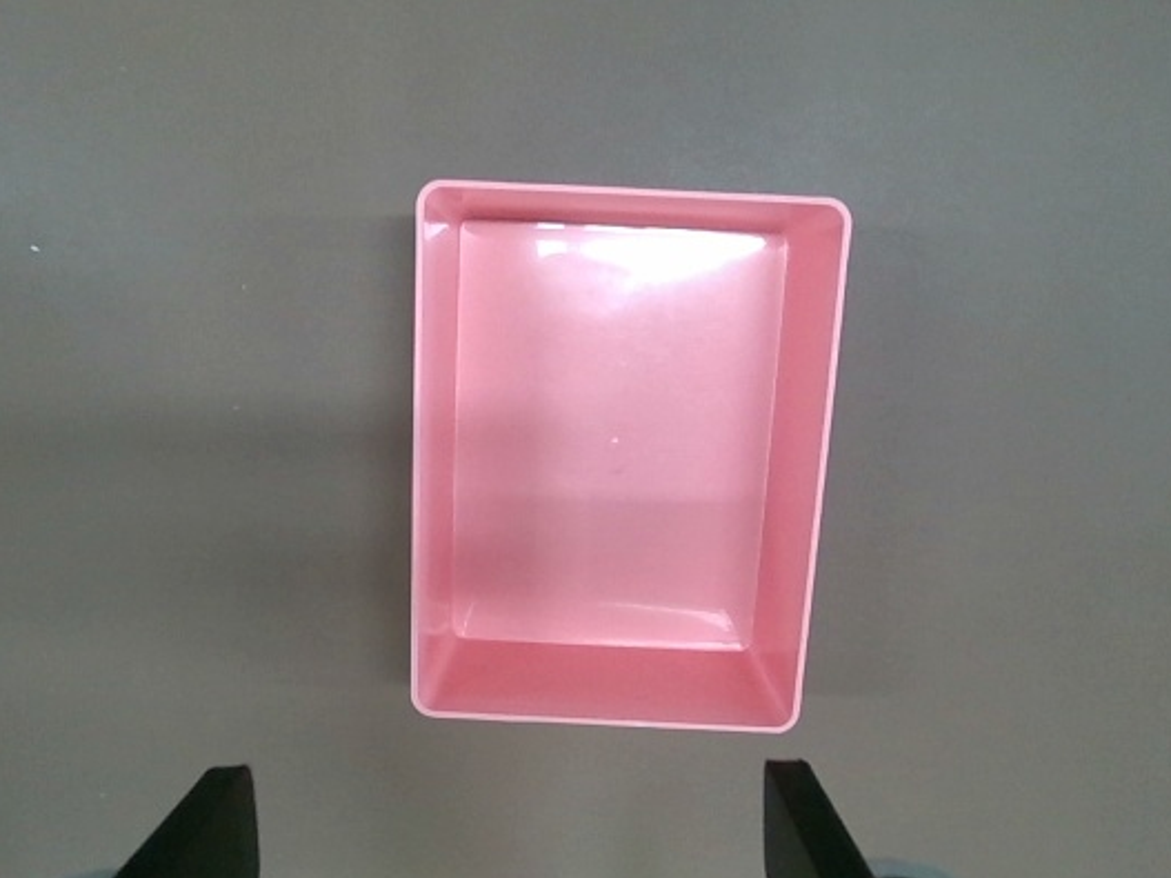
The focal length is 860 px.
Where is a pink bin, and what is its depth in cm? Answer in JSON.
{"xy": [629, 347], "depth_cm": 58.6}
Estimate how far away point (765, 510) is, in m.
0.607
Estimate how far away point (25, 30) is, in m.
0.552
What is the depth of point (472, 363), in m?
0.591
